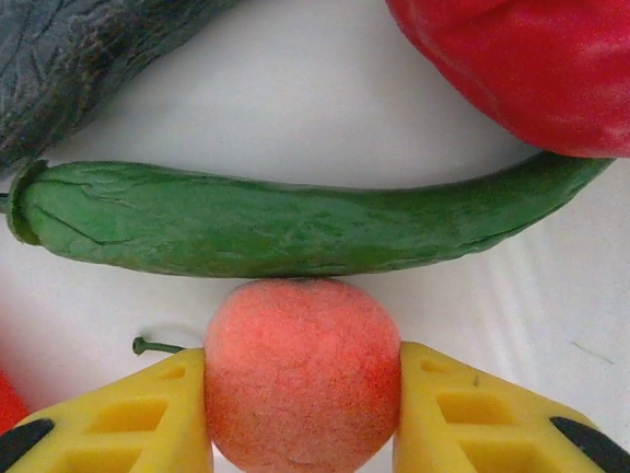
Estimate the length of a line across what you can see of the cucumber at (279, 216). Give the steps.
Actual size ~ 12.3 cm
Endpoints: (8, 221), (551, 212)
Size in the image = sqrt((551 - 8)**2 + (221 - 212)**2) = 543 px
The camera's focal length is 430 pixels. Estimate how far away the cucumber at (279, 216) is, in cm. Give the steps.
Distance = focal length * actual size / size in the image = 430 * 12.3 / 543 = 9.7 cm
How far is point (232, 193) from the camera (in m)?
0.093
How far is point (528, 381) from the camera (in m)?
0.115
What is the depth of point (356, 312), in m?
0.084
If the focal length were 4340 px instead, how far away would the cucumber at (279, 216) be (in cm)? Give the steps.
Distance = focal length * actual size / size in the image = 4340 * 12.3 / 543 = 98.3 cm
